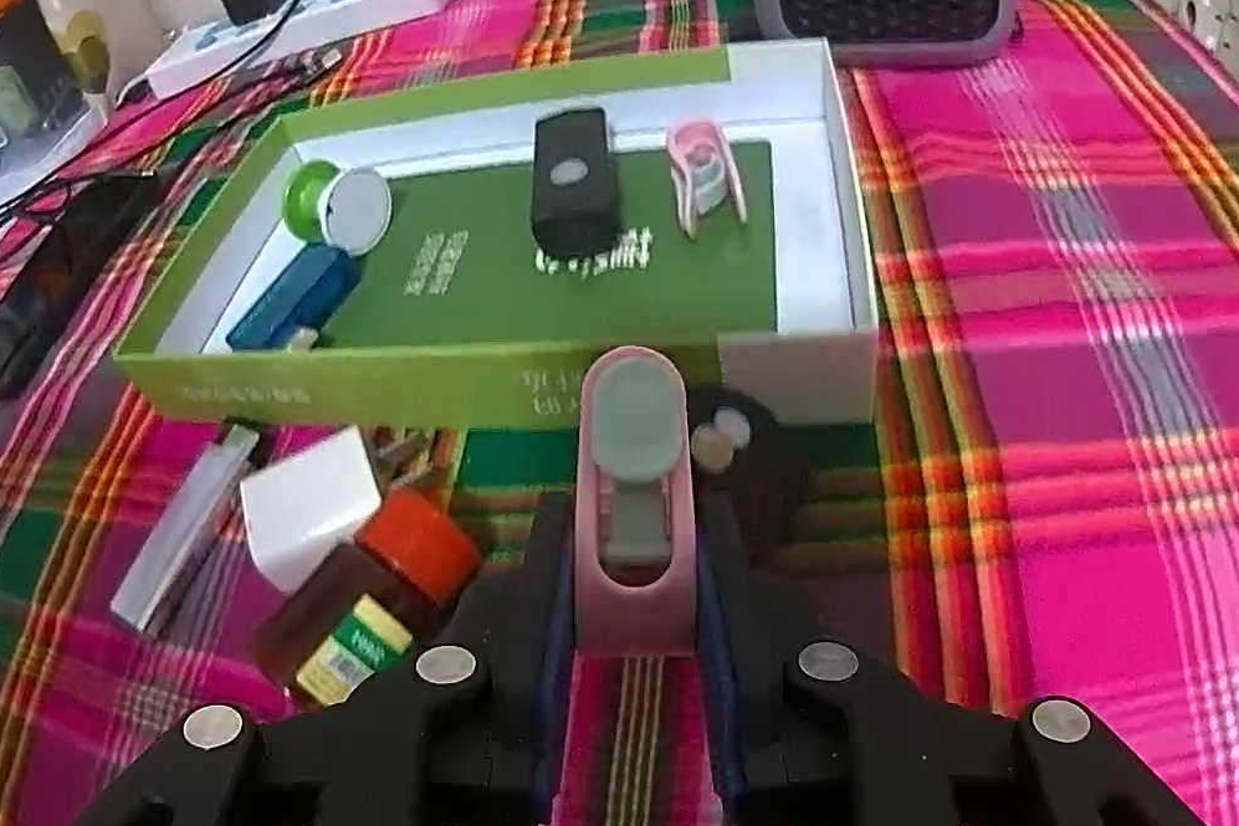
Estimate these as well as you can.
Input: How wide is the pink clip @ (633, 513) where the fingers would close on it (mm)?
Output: 18 millimeters.
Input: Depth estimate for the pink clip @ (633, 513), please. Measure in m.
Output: 0.113 meters.
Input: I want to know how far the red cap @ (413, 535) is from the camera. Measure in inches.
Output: 6.4 inches.
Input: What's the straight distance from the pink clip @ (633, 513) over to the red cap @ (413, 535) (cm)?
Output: 7.2 centimeters.
